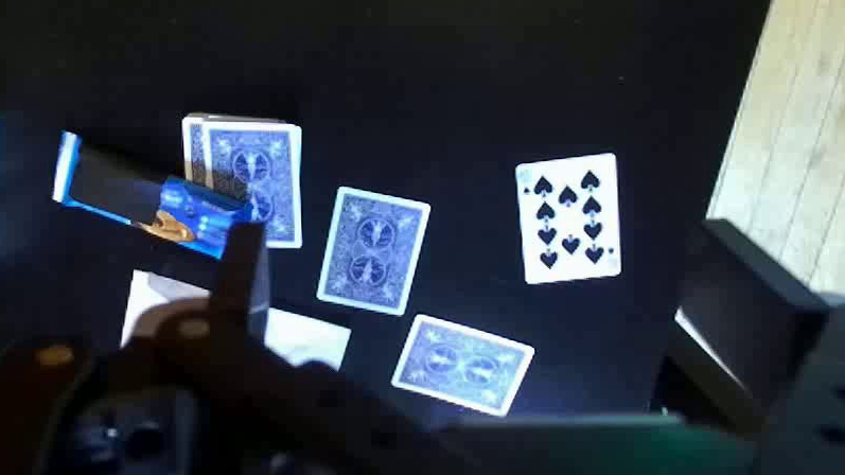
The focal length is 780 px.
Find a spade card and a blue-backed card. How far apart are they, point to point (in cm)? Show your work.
Spade card: at (566, 188), depth ≈ 51.6 cm
Blue-backed card: at (377, 225), depth ≈ 53.7 cm
Offset in the image plane ≈ 12.7 cm
Depth offset = 53.7 − 51.6 = 2.1 cm
Total distance = √(offset in the image plane² + depth offset²) = √(12.7² + 2.1²) = 12.9 cm
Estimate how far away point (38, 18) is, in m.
0.509
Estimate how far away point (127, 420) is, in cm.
11.1
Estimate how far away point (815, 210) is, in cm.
124.9
